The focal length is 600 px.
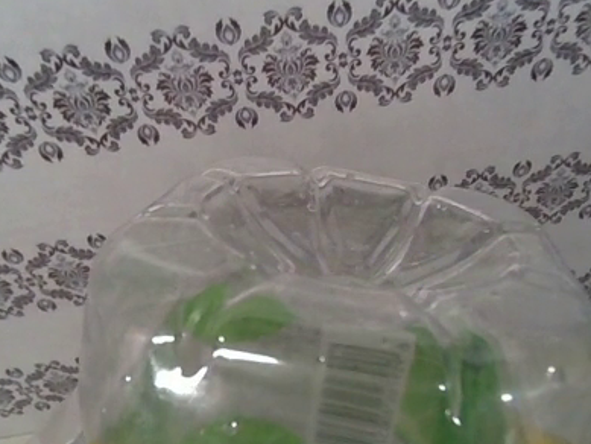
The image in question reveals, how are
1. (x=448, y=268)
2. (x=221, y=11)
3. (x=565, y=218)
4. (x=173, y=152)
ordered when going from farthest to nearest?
(x=565, y=218)
(x=173, y=152)
(x=221, y=11)
(x=448, y=268)

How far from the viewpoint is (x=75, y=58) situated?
320 millimetres

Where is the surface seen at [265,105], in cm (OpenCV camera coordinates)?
(-1.8, -6.8, 35.4)

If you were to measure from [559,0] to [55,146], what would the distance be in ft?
0.984

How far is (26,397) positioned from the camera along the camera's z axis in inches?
20.82

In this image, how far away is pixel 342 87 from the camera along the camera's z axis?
1.155ft

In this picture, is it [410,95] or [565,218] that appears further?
[565,218]

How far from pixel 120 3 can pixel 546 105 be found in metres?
0.261

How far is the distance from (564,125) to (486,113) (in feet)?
0.191

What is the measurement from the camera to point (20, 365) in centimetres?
49.7

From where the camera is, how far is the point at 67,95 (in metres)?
0.334

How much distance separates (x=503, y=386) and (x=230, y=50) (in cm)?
29.6

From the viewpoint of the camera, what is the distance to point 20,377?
0.509 metres

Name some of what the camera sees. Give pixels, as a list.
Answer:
- green-labelled bottle (341, 383)

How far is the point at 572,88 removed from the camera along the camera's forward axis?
0.372 m

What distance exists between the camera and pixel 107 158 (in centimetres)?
36.7

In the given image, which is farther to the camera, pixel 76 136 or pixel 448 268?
pixel 76 136

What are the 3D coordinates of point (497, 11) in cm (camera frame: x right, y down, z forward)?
(11.2, -11.6, 33.1)
